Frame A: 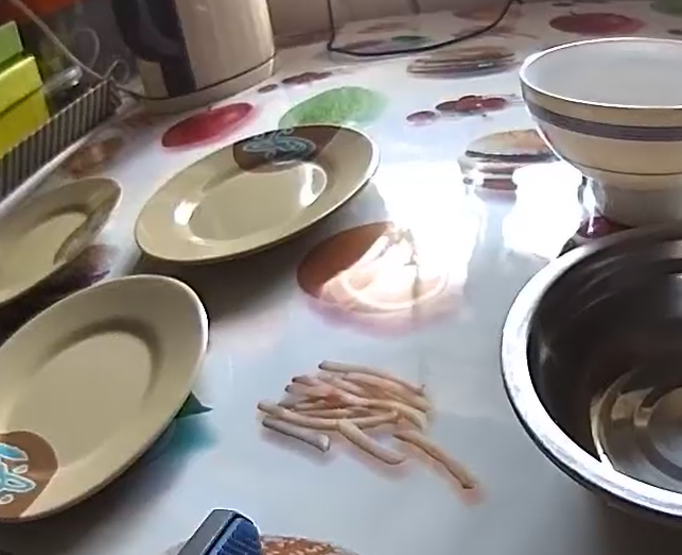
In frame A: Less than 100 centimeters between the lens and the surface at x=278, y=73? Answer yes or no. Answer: yes
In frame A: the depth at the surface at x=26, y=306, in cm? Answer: roughly 38.2 centimeters
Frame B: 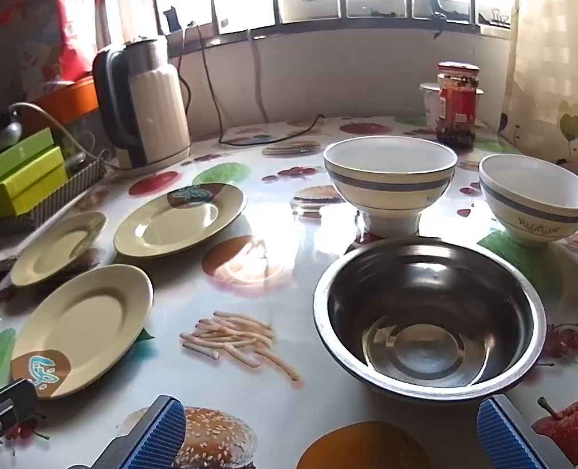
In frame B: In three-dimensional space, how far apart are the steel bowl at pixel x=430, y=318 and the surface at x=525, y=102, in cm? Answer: roughly 58.7 centimeters
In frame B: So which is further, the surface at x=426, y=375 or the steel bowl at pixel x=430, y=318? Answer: the steel bowl at pixel x=430, y=318
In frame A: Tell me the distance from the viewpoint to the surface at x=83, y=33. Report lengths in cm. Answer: roughly 73.9 centimeters
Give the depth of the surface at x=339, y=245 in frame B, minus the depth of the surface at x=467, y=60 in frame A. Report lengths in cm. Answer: -23.8 centimeters
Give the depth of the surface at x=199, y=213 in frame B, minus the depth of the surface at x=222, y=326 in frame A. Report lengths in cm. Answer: 7.6 centimeters
